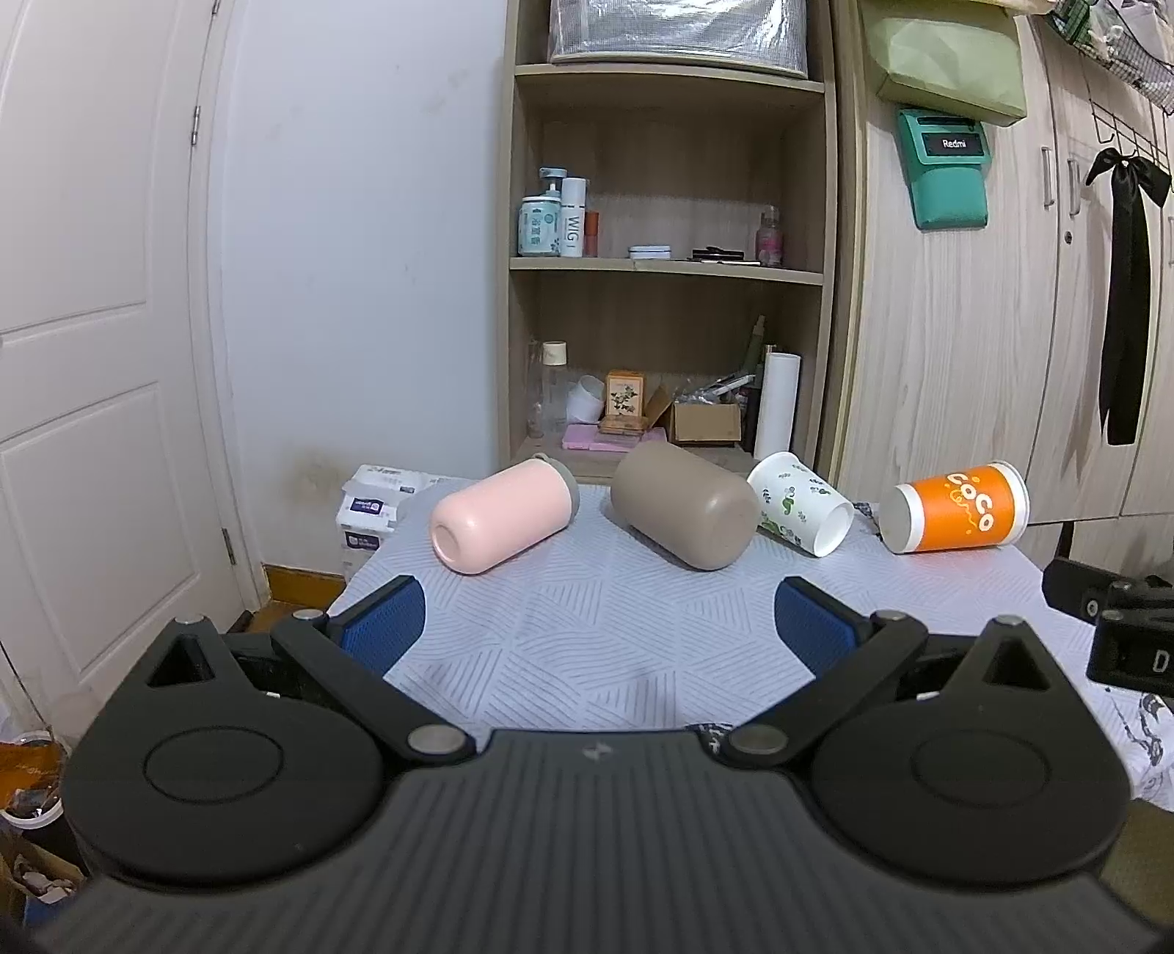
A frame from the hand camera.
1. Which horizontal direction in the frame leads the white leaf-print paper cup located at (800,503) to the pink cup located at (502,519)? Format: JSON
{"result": "left"}
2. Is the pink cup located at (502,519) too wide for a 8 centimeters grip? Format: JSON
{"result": false}
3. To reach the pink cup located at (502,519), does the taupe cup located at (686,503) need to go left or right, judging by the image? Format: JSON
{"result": "left"}
